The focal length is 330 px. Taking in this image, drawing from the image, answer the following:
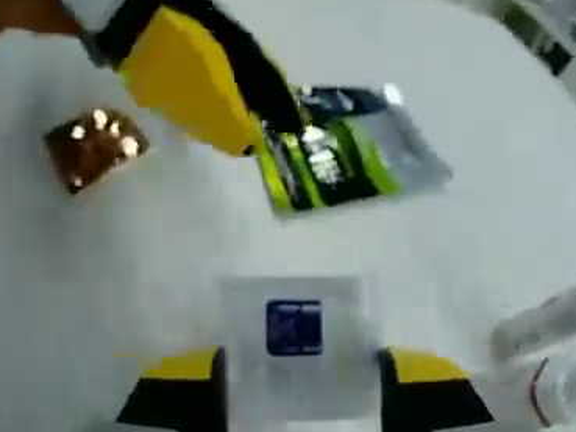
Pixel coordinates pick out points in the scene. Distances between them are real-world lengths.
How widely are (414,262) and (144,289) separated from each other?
18.3 centimetres

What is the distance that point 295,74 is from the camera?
29.3 centimetres

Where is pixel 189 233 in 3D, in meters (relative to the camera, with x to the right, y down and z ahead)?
(-0.058, 0.010, 0.190)

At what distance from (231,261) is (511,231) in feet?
0.868

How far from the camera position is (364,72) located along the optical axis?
0.327 meters

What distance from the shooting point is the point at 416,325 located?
204 mm

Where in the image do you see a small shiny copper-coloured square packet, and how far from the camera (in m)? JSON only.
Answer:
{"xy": [94, 148], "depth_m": 0.197}

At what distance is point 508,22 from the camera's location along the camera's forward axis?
1899mm

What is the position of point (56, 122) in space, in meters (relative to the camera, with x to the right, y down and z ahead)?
(-0.177, -0.069, 0.199)

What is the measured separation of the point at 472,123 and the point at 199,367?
1.261 feet

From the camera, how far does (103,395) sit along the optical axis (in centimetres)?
12.8

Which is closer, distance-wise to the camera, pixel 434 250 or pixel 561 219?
pixel 434 250

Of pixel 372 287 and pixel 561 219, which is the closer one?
pixel 372 287

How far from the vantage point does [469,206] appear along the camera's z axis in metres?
0.269

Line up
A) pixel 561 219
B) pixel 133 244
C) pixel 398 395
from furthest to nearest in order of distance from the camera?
pixel 561 219
pixel 133 244
pixel 398 395

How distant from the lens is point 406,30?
0.426m

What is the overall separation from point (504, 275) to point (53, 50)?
1.577 ft

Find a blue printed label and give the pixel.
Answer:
(294,334)

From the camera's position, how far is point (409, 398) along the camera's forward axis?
75 mm
